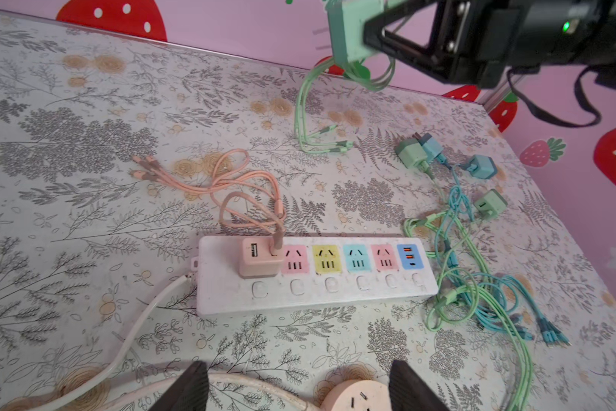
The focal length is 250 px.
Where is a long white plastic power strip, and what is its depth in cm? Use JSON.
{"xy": [334, 270], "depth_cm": 30.5}
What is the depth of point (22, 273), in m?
0.238
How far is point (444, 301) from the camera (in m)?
0.344
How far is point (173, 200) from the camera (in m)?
0.315
